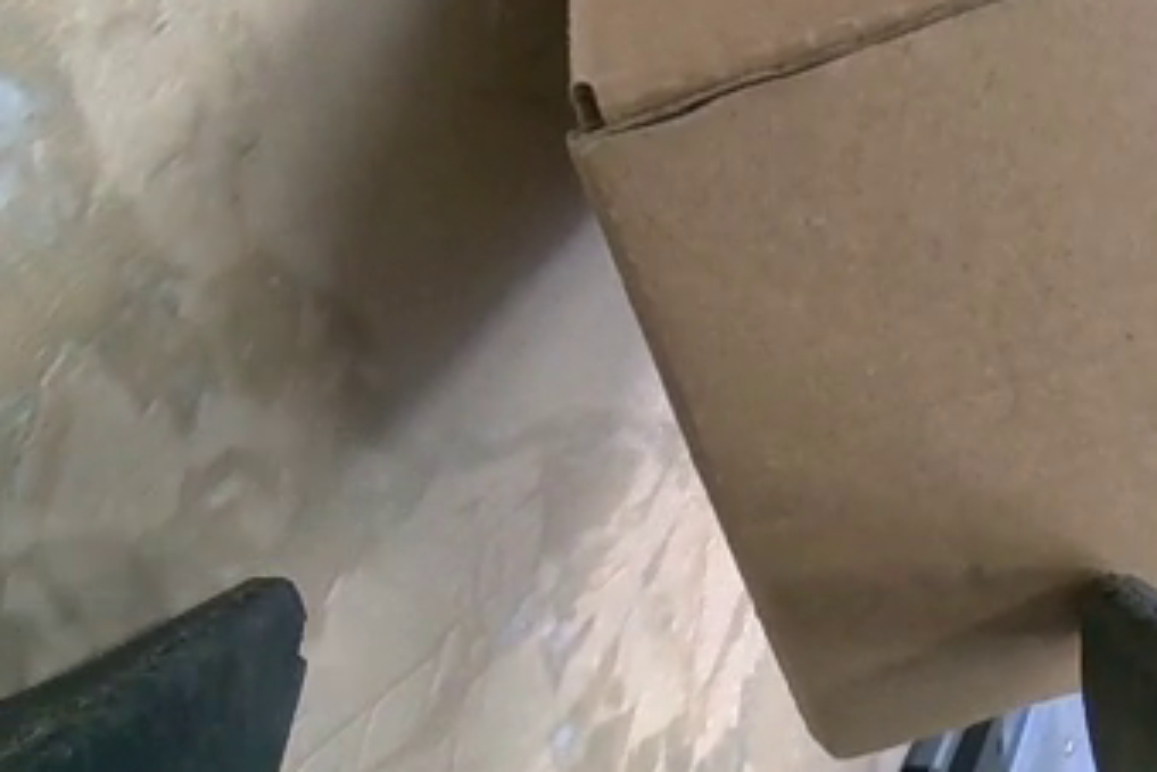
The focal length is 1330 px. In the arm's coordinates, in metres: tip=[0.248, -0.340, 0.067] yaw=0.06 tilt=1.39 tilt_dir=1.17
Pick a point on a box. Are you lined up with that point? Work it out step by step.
Box: pixel (885, 39)
Spot straight below the gripper: (688, 607)
Error right in the image: about -0.041 m (measured parallel to the ground, though from here the point appears right of the landing spot)
Error up in the image: about 0.043 m
Image right, in the arm's axes = (cos(yaw), sin(yaw)) = (cos(0.06), sin(0.06)) = (0.998, 0.060)
Image up, in the arm's axes = (-sin(yaw), cos(yaw)) = (-0.060, 0.998)
Move = error right * image right + error up * image up = -0.041 * (0.998, 0.060) + 0.043 * (-0.060, 0.998) = (-0.043, 0.040) m
Target = tip + move = (0.248, -0.340) + (-0.043, 0.040) = (0.205, -0.300) m
Distance to move = sqrt((-0.043)^2 + 0.040^2) = 0.059 m
Lined up (within 0.02 m)? 0.059 >= 0.02, so no
